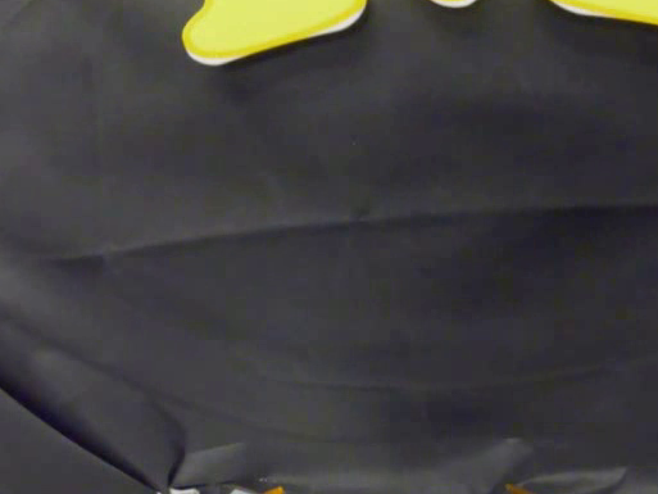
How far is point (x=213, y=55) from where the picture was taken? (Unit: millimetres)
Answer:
268
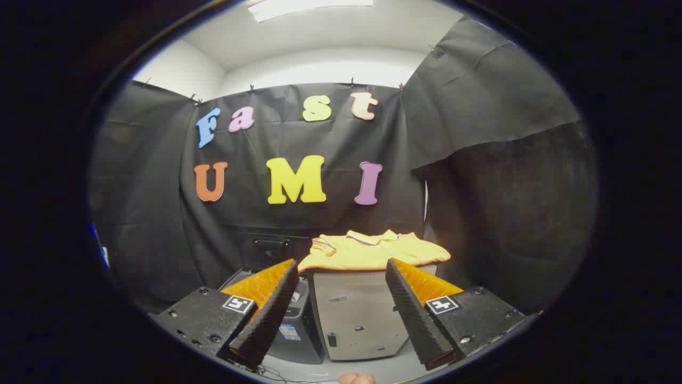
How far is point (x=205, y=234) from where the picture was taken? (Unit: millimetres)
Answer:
975
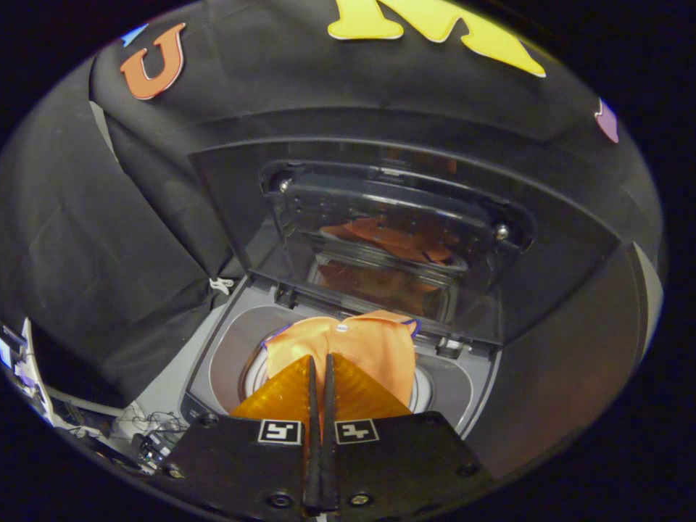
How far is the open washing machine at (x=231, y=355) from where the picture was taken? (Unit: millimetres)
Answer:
230
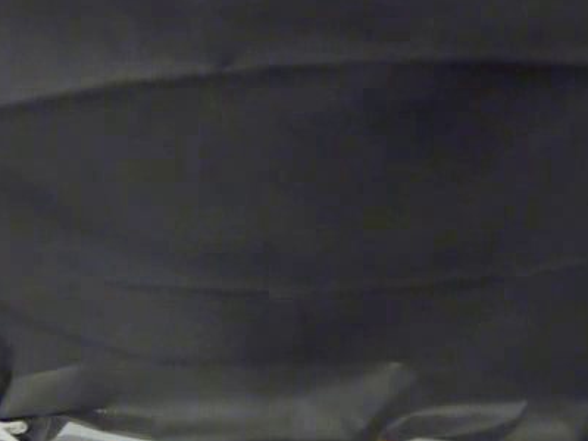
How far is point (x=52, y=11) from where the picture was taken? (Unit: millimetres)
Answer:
261
